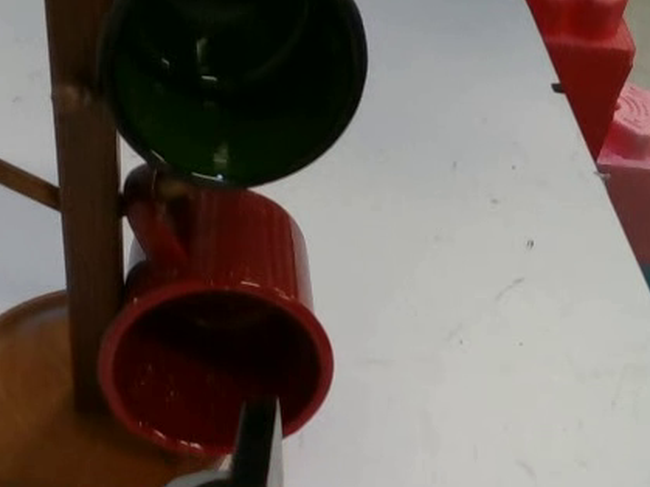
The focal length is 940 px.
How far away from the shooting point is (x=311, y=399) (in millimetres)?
409

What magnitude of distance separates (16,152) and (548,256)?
1.204 ft

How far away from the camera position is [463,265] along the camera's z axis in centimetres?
60.6

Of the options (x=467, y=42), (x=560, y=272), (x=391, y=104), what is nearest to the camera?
(x=560, y=272)

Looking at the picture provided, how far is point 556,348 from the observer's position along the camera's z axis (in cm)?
55.6

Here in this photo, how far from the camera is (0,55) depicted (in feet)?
2.429

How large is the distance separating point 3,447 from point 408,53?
512 mm

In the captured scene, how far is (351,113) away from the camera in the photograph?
1.095ft

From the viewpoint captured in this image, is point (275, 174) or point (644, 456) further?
point (644, 456)

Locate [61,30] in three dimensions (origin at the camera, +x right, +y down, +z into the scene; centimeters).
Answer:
(-8.7, -7.1, 31.2)

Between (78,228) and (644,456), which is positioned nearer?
(78,228)

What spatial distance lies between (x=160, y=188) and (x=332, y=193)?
0.276 m

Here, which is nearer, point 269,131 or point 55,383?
point 269,131

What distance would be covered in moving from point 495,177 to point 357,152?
0.335 feet

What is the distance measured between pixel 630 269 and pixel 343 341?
8.24 inches

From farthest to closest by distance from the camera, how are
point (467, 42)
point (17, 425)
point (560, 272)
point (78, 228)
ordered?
point (467, 42) > point (560, 272) > point (17, 425) > point (78, 228)

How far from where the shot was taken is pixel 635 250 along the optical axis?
4.057 ft

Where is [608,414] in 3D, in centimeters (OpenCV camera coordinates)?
(15.6, 9.5, 52.0)

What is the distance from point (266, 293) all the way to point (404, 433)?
0.515ft

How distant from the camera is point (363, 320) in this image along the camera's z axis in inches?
21.95

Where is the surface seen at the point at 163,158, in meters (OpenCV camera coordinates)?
(-0.057, -0.030, 0.331)

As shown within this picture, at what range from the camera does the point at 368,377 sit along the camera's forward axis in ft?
1.713

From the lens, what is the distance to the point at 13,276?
55.3 cm
